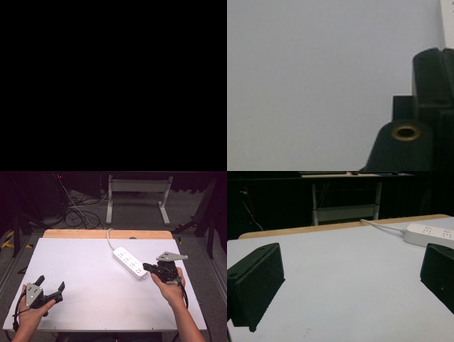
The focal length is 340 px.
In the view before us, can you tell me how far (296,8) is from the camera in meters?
0.369

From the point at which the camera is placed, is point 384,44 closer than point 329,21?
Yes

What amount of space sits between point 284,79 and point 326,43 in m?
0.052

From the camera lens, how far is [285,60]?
0.328 m

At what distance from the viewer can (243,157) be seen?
0.905 ft

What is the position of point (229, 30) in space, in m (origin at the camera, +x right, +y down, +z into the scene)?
(-0.110, -0.056, 0.367)

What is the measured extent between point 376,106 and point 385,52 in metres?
0.057

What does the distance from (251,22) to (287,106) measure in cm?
11.8

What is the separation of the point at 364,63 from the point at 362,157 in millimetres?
89

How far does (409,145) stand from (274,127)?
9.02 inches

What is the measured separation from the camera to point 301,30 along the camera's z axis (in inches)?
13.71

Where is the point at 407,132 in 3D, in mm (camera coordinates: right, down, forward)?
(14, 10, 71)

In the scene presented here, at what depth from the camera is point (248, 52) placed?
0.342 meters

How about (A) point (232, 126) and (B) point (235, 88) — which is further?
(B) point (235, 88)

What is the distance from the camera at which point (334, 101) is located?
290 mm

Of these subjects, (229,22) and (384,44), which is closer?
(384,44)

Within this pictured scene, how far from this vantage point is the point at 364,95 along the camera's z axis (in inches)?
11.34

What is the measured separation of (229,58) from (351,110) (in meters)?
0.135

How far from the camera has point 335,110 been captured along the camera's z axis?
0.285 m

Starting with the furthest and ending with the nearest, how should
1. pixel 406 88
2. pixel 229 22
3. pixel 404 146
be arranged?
1. pixel 229 22
2. pixel 406 88
3. pixel 404 146

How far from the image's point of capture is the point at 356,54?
316 mm

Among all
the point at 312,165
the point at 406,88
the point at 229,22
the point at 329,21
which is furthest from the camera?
the point at 229,22

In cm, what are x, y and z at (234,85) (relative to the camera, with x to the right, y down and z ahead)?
(-9.1, -0.1, 32.1)
